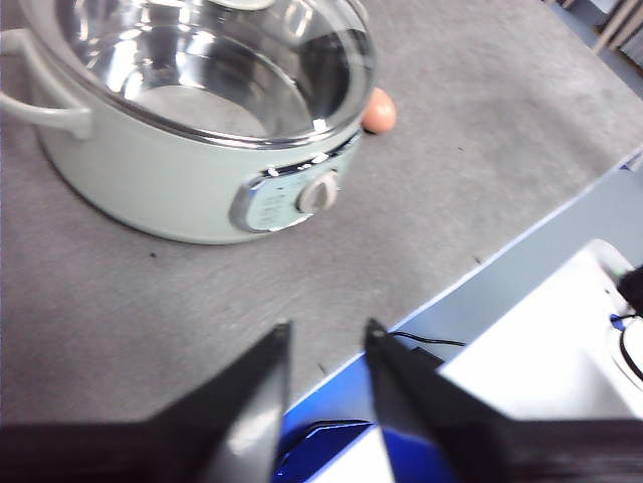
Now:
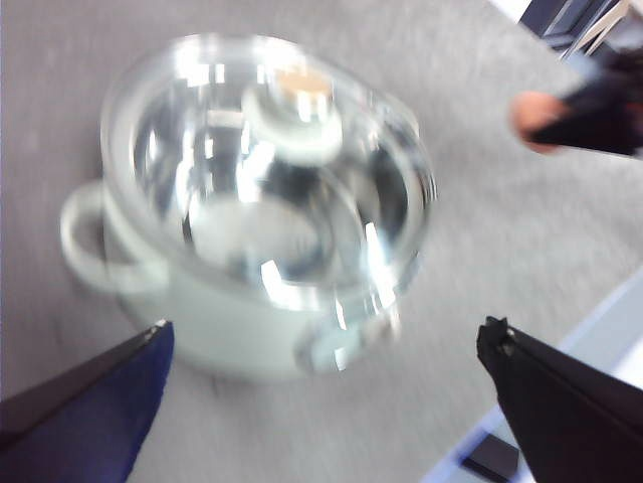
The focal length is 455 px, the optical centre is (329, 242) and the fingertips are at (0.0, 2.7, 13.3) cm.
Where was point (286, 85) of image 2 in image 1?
out of view
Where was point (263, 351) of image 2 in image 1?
[197, 203]
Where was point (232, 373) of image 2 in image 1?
[168, 231]
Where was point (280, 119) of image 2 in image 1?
out of view
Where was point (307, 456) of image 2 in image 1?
[242, 313]
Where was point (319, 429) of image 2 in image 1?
[258, 294]
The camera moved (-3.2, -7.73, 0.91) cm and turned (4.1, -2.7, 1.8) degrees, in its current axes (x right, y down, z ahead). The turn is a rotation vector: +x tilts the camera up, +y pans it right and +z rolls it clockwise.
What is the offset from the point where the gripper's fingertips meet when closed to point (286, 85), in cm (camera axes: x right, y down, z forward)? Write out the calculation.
Match in image 1: out of view, so can't triangulate
Depth ≈ 28.2 cm
Right of the camera = (x − centre x) × depth ÷ focal length = (286 − 329) × 28.2 ÷ 455 = -2.7 cm
Down from the camera = (y − centre y) × depth ÷ focal length = (85 − 242) × 28.2 ÷ 455 = -9.7 cm
From the fingertips = (right, down, depth) − fingertips = (-2.7, -9.7, 28.2) − (0.0, 2.7, 13.3) = (-2.7, -12.4, 14.9) cm
Is that point where the fingertips would close? no
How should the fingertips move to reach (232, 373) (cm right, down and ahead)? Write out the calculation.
Match in image 1: (168, 231)
Lens distortion: small
Corrected for the turn = (168, 231) rotated by (-4.1, 2.7, -1.8) degrees = (192, 268)
Shift in y = 268 − 373 = -105 px
Pixels from centre = 268 − 242 = 26 px
Depth = (focal length × move down − pixels from centre × move ahead) ÷ shift = (455 × (-7.73) − 26 × 0.91) ÷ (-105) = (-3517.15 − 23.66) ÷ (-105) = -3540.81 ÷ (-105) = 33.7 cm
Right of the camera = (x − centre x) × depth ÷ focal length = (232 − 329) × 33.7 ÷ 455 = -7.2 cm
Down from the camera = (y − centre y) × depth ÷ focal length = (373 − 242) × 33.7 ÷ 455 = 9.7 cm
From the fingertips = (right, down, depth) − fingertips = (-7.2, 9.7, 33.7) − (0.0, 2.7, 13.3) = (-7.2, 7.0, 20.4) cm
Is that point where the fingertips would close? no
